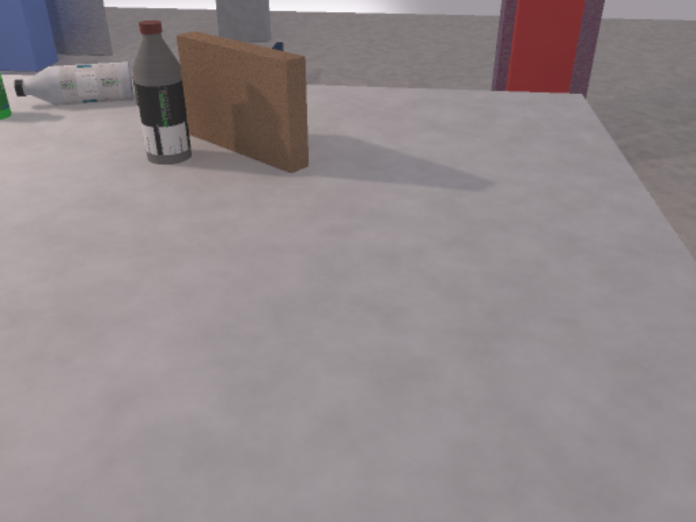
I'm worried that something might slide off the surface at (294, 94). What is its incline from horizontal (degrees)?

90

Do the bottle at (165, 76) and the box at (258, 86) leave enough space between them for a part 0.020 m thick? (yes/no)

yes

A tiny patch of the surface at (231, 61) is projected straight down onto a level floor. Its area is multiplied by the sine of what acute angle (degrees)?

0

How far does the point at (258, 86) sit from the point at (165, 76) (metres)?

0.130

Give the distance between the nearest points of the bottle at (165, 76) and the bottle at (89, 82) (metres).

0.255

